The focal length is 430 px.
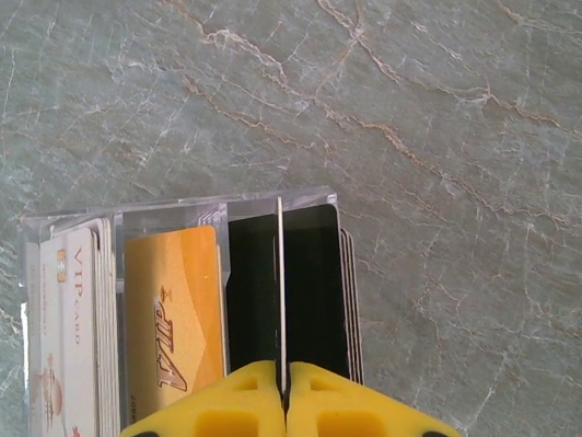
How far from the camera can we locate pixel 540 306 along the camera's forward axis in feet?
0.646

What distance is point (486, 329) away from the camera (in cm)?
19.3

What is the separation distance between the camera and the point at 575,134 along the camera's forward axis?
210mm

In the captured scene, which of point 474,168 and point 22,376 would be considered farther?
point 474,168

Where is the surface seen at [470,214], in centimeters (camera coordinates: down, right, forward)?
(-0.2, 8.4, 19.9)

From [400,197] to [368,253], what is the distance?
0.099 feet

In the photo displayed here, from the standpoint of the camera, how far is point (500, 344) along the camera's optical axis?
0.193 metres

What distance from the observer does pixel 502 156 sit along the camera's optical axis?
0.205m

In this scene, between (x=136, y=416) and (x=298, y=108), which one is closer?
(x=136, y=416)

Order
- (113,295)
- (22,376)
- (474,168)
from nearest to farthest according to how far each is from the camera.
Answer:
(113,295), (22,376), (474,168)

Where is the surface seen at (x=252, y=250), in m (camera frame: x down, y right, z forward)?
(0.010, -0.012, 0.129)

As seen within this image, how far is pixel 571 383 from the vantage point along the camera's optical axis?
0.194 m

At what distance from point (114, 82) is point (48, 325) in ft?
0.350

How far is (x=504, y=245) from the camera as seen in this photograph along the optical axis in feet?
0.652

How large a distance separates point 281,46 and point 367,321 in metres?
0.132

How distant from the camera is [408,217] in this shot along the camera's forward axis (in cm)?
19.6

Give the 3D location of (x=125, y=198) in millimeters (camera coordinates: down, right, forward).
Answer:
(-9, -72, 184)

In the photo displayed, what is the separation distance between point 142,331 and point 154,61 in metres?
0.121

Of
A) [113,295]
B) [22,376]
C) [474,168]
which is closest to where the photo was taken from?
[113,295]

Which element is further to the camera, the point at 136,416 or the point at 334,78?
the point at 334,78

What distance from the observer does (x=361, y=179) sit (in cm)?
19.6

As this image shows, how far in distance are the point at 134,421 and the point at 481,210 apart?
168mm

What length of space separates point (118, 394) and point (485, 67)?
8.32 inches
